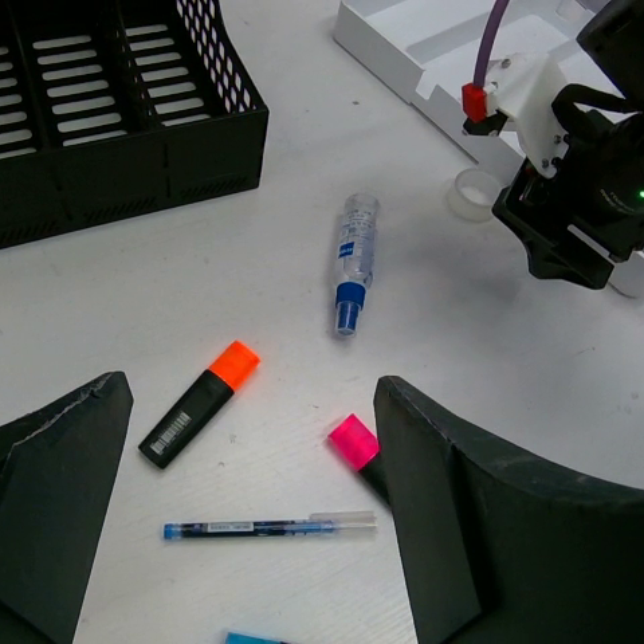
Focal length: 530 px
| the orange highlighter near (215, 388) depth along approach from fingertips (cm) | 12.1 |
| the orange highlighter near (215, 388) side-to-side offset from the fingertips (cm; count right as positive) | -3.3 |
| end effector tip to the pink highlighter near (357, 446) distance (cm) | 23.5 |
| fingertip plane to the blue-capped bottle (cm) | 22.9 |
